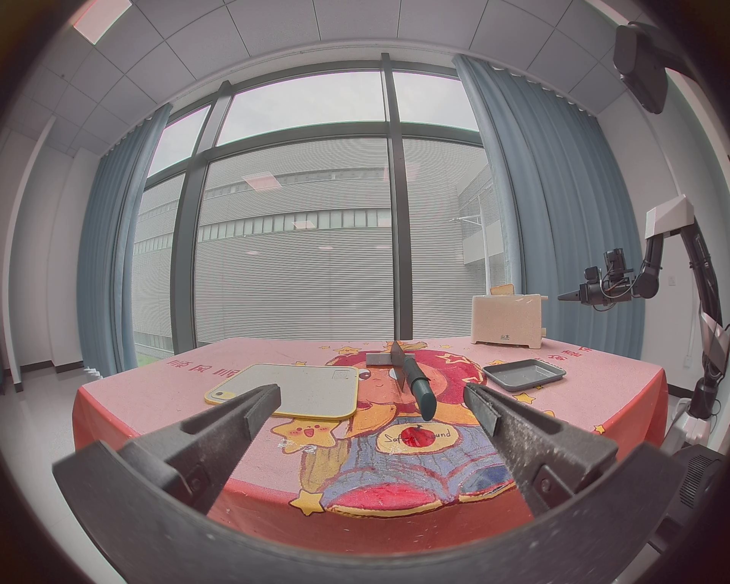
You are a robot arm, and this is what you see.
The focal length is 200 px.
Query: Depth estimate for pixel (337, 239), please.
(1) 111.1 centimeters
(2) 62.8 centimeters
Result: 1
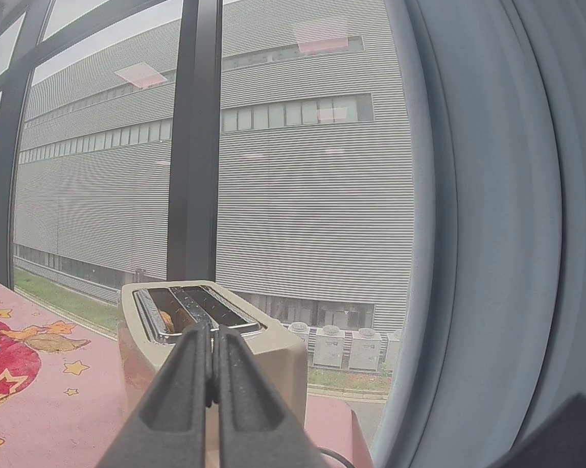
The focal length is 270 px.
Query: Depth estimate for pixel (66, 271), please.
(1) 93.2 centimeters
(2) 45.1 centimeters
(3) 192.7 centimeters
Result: 1
